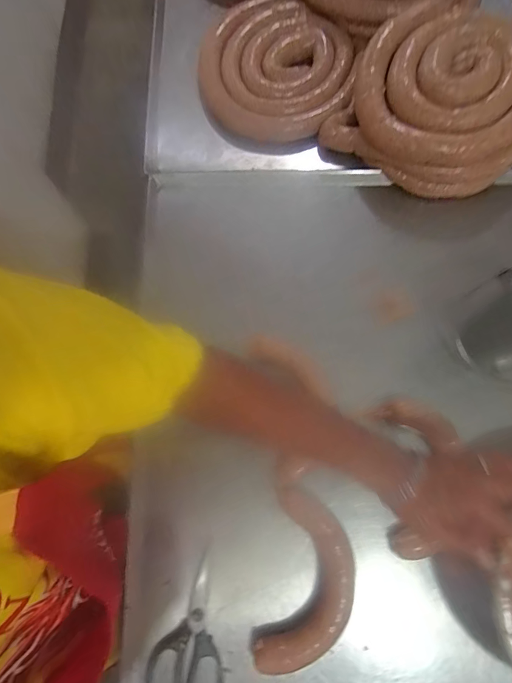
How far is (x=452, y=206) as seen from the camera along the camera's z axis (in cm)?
60.7

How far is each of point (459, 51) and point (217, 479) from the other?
0.712 metres

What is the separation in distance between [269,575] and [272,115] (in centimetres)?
71.7

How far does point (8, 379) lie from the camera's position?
0.204 m

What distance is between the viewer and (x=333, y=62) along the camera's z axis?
685mm

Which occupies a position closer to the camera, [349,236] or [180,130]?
[349,236]

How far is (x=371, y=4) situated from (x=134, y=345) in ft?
2.417

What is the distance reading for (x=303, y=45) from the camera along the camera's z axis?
71.0cm

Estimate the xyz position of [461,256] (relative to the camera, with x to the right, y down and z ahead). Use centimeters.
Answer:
(32.7, -12.8, 57.0)

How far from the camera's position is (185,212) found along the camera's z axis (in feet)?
2.120

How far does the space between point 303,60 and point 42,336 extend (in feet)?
2.378

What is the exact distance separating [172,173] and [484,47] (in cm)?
50.0

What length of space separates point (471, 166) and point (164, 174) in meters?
0.484

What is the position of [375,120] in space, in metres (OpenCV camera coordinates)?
(0.182, -0.324, 0.572)

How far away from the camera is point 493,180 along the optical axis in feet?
1.912

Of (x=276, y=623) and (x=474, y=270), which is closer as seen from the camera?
(x=276, y=623)

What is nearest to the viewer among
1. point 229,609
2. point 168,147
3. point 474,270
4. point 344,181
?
point 229,609

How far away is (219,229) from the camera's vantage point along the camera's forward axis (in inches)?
25.75

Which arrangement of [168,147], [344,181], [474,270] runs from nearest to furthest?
[474,270], [344,181], [168,147]

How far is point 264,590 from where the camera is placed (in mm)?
445

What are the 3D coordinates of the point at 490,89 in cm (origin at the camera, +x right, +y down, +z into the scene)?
(34.0, -35.5, 54.4)

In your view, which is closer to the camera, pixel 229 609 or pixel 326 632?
pixel 326 632

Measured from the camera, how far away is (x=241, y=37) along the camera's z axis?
0.715 meters
